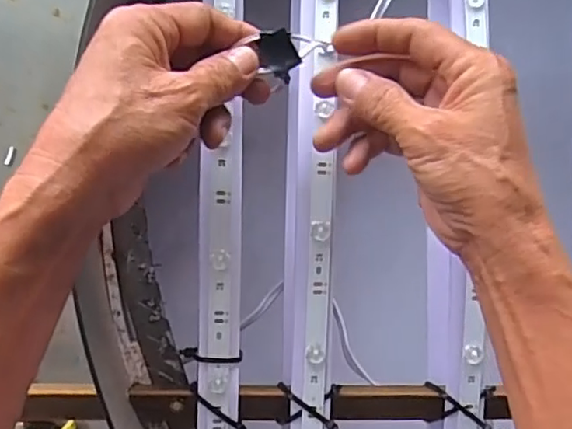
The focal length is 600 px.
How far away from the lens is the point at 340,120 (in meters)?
0.34

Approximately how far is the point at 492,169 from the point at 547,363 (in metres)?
0.10

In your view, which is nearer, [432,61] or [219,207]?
[432,61]

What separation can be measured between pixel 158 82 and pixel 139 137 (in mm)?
27

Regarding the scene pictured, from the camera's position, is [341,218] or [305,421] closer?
[305,421]

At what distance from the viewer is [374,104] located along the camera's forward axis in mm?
316

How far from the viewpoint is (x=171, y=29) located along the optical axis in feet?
0.96

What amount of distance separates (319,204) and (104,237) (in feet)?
0.47

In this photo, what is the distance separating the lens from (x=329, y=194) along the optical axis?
0.38 meters

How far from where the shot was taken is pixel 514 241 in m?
0.28

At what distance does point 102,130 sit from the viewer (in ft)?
0.83

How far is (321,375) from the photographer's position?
381mm

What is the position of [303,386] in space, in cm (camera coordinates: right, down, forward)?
(1.1, 10.9, 38.0)

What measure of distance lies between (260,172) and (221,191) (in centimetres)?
15.7

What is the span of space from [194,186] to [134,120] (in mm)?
130

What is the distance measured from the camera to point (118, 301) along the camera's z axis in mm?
399

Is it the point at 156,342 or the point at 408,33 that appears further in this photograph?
the point at 156,342

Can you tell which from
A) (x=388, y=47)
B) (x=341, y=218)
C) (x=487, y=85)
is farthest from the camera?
(x=341, y=218)

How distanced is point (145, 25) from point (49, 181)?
88mm

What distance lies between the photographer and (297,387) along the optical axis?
38.1cm

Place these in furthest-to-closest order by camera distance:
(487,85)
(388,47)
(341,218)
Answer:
(341,218), (388,47), (487,85)

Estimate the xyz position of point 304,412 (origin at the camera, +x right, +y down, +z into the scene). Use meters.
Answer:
(0.012, 0.126, 0.382)

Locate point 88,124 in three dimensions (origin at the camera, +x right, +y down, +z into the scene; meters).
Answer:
(-0.084, -0.038, 0.253)
